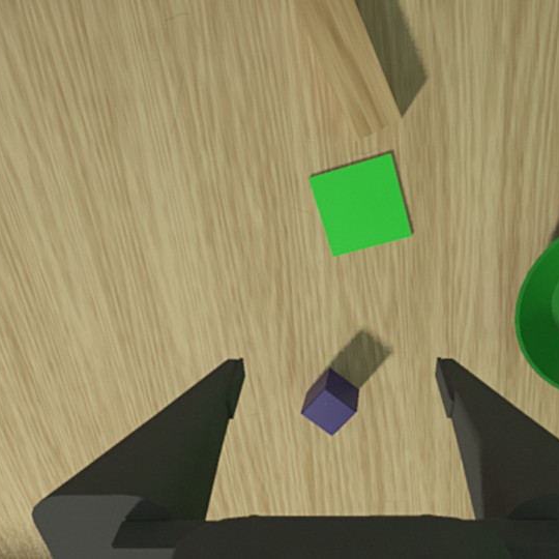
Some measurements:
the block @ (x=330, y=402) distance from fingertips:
0.182m
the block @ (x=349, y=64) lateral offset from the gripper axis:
0.006m right
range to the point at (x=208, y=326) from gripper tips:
0.224m
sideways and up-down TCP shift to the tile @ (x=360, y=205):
0.015m right / 0.002m up
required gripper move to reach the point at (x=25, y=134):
0.228m left / 0.045m up / 0.206m forward
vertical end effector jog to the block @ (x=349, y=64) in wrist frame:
0.091m up
